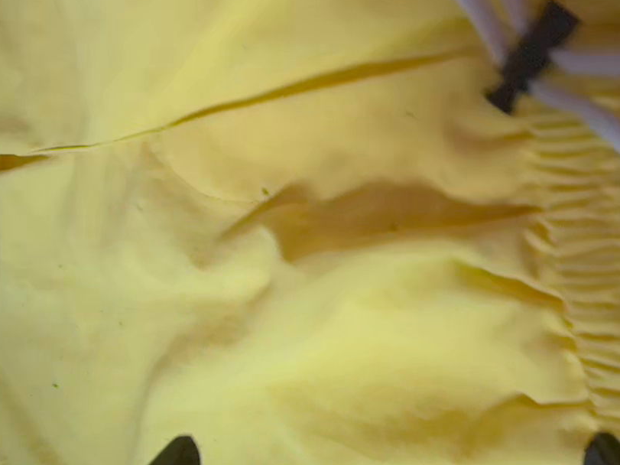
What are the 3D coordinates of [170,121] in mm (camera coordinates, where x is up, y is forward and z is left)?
(42, 208, 53)

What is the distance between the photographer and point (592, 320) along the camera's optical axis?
0.380ft

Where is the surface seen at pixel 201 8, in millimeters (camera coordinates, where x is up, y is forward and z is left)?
(69, 168, 34)

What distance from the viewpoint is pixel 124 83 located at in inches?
8.25

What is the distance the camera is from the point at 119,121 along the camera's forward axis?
22.6 centimetres

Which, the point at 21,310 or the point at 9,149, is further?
the point at 21,310

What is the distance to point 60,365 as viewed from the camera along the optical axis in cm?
34.9

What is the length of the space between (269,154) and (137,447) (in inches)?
7.93

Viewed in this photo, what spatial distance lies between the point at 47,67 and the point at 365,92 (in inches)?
7.17

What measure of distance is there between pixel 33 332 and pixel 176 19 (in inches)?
9.80

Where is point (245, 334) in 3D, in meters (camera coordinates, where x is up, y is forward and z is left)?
(-0.034, 0.202, 0.022)

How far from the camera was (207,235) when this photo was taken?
199 millimetres

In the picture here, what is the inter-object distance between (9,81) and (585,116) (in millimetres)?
281

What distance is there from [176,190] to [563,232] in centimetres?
15.0

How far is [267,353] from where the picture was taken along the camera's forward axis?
7.87 inches

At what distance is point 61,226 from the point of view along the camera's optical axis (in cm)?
29.0

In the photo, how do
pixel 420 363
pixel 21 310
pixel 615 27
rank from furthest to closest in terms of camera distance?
pixel 21 310
pixel 420 363
pixel 615 27

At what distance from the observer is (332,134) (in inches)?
6.20

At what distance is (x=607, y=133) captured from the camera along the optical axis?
10.1 centimetres

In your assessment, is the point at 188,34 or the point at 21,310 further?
the point at 21,310

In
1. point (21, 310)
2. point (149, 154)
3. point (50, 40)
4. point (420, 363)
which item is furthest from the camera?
point (21, 310)

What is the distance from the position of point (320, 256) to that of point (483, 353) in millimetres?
54
